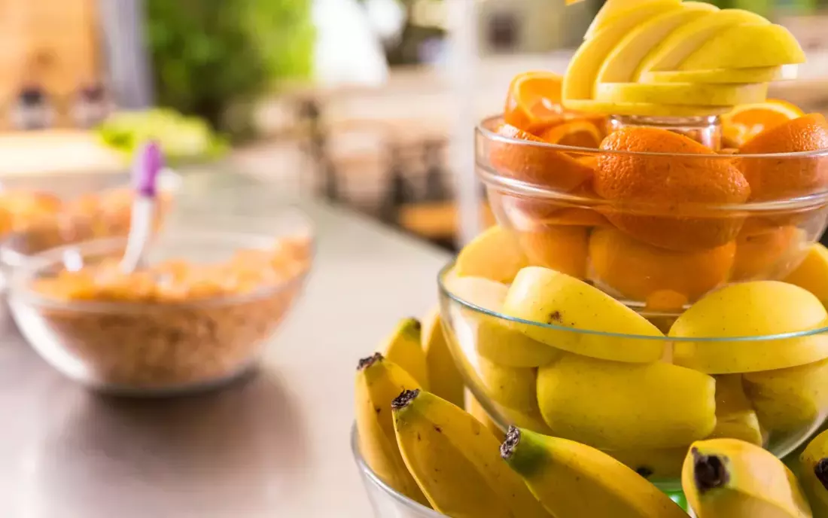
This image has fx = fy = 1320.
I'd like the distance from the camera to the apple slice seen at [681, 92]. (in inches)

About 23.7 inches.

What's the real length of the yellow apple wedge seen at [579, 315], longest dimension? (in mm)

About 74 millimetres.

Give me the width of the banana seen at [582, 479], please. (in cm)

About 3.1 centimetres.

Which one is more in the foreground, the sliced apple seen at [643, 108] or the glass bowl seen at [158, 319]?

The sliced apple.

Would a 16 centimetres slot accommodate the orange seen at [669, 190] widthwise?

Yes.

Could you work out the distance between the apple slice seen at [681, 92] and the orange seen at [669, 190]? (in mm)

About 51 millimetres.

